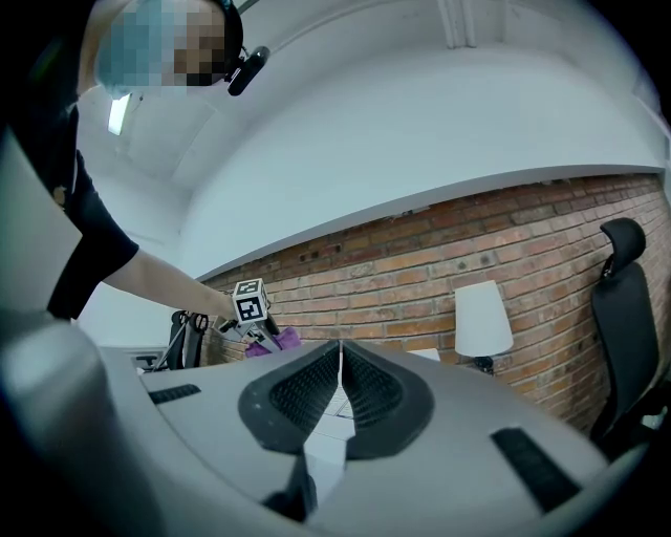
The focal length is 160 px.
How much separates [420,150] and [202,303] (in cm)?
76.5

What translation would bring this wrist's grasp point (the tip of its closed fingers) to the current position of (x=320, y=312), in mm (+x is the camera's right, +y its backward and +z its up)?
(-78, -556, -152)

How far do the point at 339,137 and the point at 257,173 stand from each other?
602 mm

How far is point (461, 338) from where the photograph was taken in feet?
1.085

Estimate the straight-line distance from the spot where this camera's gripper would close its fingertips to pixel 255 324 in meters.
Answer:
0.309

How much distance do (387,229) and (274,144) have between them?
98.7 centimetres

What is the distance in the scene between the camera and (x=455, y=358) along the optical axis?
1.332ft

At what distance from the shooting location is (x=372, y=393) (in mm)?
70

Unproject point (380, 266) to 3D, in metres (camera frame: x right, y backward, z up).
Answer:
(0.150, -0.587, -0.010)

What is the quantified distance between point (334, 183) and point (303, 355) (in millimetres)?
619

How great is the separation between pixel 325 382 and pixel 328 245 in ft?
2.112

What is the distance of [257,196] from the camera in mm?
820

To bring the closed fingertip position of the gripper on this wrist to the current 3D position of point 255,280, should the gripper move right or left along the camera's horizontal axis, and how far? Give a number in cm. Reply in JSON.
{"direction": "left", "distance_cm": 20.3}

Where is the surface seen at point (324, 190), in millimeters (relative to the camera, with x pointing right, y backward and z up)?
(-62, -595, 294)

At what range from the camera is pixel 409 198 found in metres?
0.462

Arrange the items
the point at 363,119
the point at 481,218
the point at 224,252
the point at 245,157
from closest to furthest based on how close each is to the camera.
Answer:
1. the point at 481,218
2. the point at 363,119
3. the point at 224,252
4. the point at 245,157

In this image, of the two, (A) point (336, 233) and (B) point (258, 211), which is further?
(B) point (258, 211)

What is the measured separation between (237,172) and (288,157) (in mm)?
670

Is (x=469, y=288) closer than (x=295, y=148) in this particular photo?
Yes

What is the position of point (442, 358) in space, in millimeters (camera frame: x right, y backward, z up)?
(338, -424, -310)

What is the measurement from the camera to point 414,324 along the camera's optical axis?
0.492m

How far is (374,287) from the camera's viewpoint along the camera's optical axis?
1.905ft

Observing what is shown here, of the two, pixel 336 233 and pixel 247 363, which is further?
pixel 336 233

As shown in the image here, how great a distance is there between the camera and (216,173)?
1.421 meters

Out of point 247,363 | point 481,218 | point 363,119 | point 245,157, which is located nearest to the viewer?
point 247,363

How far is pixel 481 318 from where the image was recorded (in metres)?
0.298

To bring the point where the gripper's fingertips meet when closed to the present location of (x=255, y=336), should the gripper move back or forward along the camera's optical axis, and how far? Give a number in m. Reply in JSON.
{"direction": "forward", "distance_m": 0.241}
